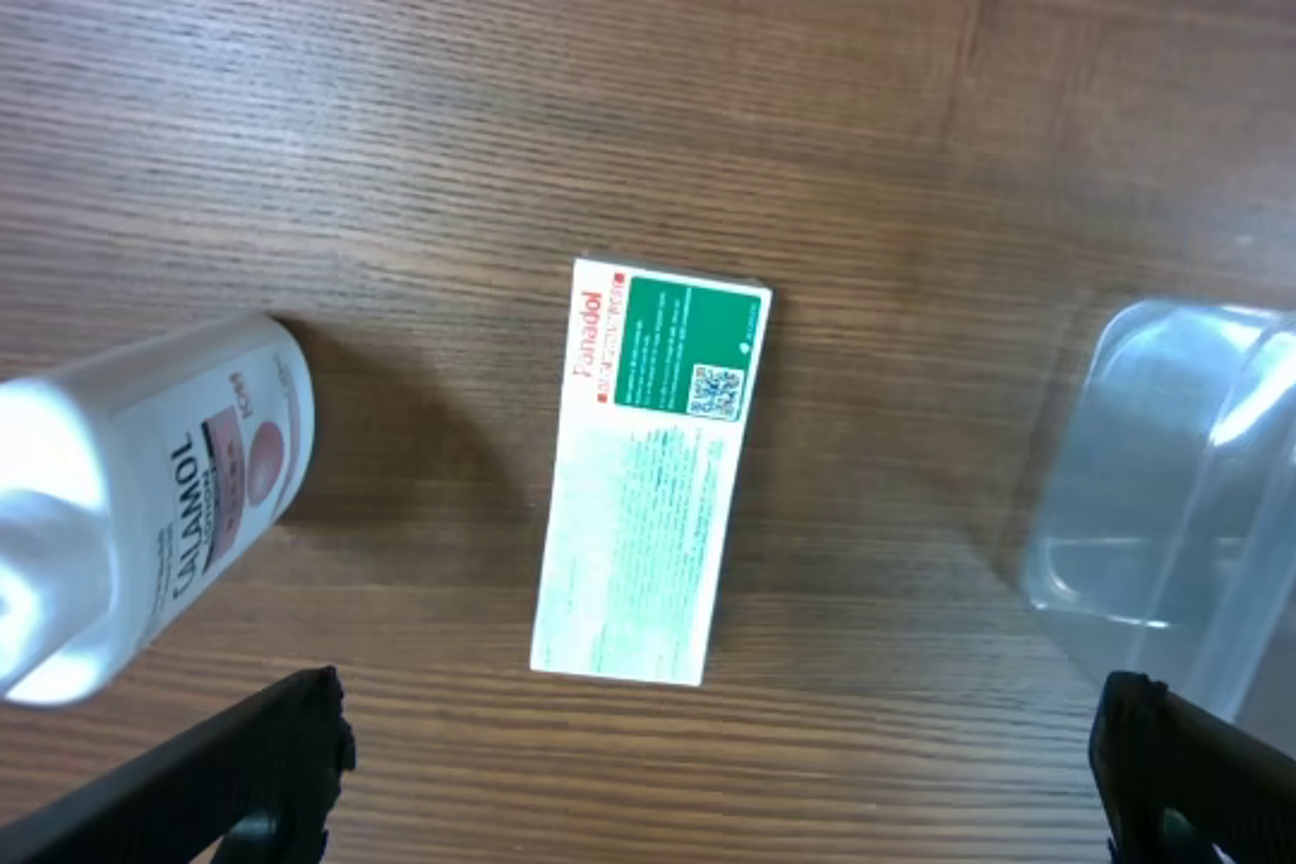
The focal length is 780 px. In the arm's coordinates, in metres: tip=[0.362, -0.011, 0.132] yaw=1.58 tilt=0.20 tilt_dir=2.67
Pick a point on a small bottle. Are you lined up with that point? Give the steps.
Small bottle: at (133, 454)
Where the gripper would land: (680, 439)
Offset right in the image ≈ -0.100 m
Offset up in the image ≈ 0.016 m
Image right, in the arm's axes = (cos(yaw), sin(yaw)) = (cos(1.58), sin(1.58)) = (-0.009, 1.000)
Image up, in the arm's axes = (-sin(yaw), cos(yaw)) = (-1.000, -0.009)
Move = offset right · image right + offset up · image up = -0.100 · (-0.009, 1.000) + 0.016 · (-1.000, -0.009) = (-0.015, -0.100) m
Target = tip + move = (0.362, -0.011) + (-0.015, -0.100) = (0.347, -0.111) m
Length of the move = √((-0.015)² + (-0.100)²) = 0.101 m
Lined up (within 0.02 m)? 0.101 ≥ 0.02, so no
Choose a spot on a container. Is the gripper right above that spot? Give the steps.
Container: at (1194, 579)
Where the gripper would land: (680, 439)
Offset right in the image ≈ 0.181 m
Offset up in the image ≈ -0.063 m
Image right, in the arm's axes = (cos(yaw), sin(yaw)) = (cos(1.58), sin(1.58)) = (-0.009, 1.000)
Image up, in the arm's axes = (-sin(yaw), cos(yaw)) = (-1.000, -0.009)
Move = offset right · image right + offset up · image up = 0.181 · (-0.009, 1.000) + (-0.063) · (-1.000, -0.009) = (0.061, 0.182) m
Target = tip + move = (0.362, -0.011) + (0.061, 0.182) = (0.423, 0.171) m
Length of the move = √(0.061² + 0.182²) = 0.192 m
Lined up (within 0.02 m)? 0.192 ≥ 0.02, so no
